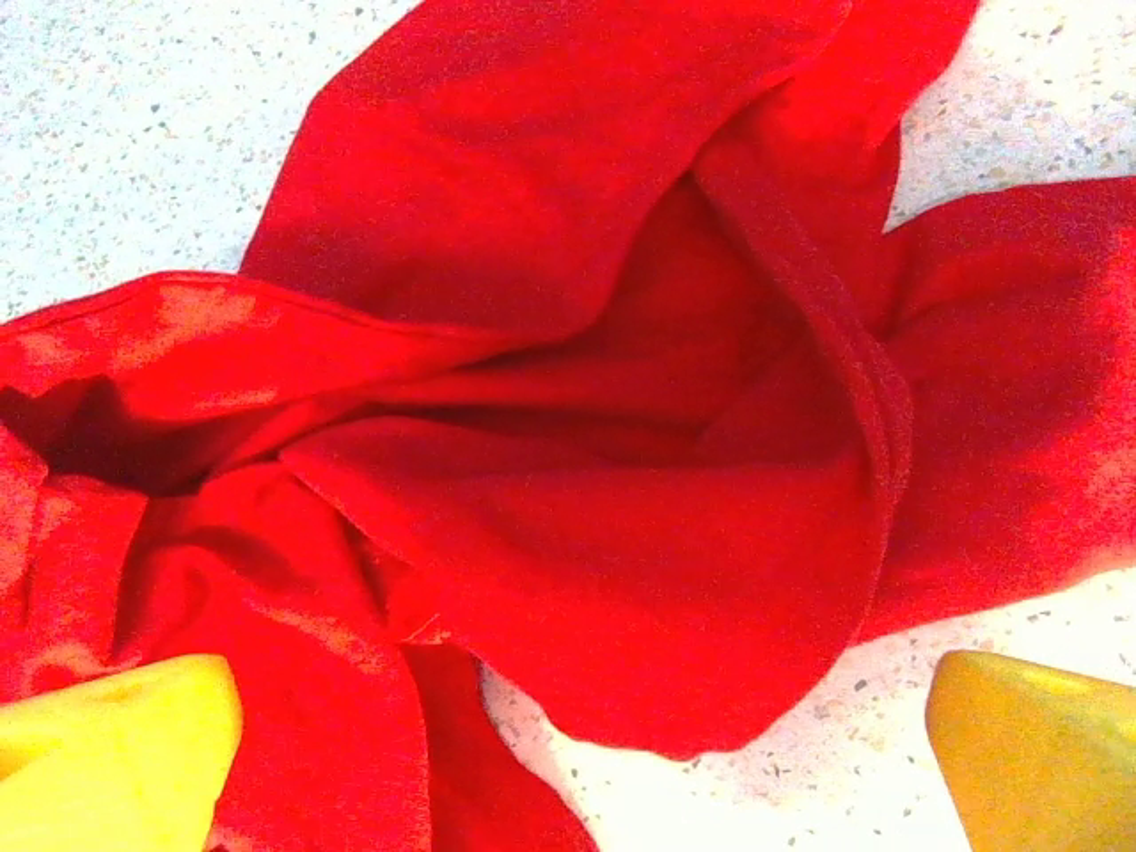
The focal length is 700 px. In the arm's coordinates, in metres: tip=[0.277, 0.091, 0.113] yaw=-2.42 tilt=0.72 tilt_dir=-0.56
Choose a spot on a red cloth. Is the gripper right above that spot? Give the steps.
Red cloth: pixel (574, 389)
Spot straight below the gripper: (647, 652)
Gap right in the image ≈ -0.022 m
Gap up in the image ≈ 0.069 m
Image right, in the arm's axes = (cos(yaw), sin(yaw)) = (cos(-2.42), sin(-2.42)) = (-0.751, -0.661)
Image up, in the arm's axes = (-sin(yaw), cos(yaw)) = (0.661, -0.751)
Move = gap right × image right + gap up × image up = -0.022 × (-0.751, -0.661) + 0.069 × (0.661, -0.751) = (0.062, -0.037) m
Goal = tip + move = (0.277, 0.091) + (0.062, -0.037) = (0.339, 0.054) m
Length of the move = √(0.062² + (-0.037)²) = 0.072 m
Lined up (within 0.02 m)? 0.072 ≥ 0.02, so no
